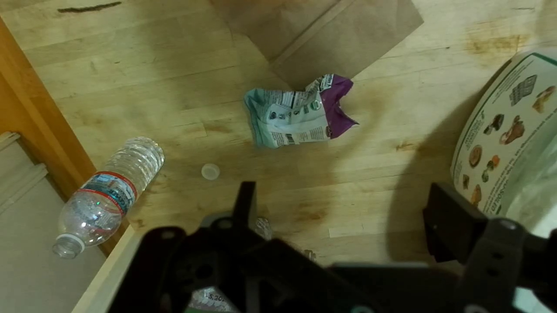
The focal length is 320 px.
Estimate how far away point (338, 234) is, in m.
0.559
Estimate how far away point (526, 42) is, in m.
0.369
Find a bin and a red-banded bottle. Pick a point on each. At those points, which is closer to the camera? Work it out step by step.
Bin: at (507, 134), depth ≈ 33.0 cm
Red-banded bottle: at (108, 198), depth ≈ 36.7 cm
Compare the depths: 33.0 < 36.7
Closer to the camera: bin
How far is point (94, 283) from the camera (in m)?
0.928
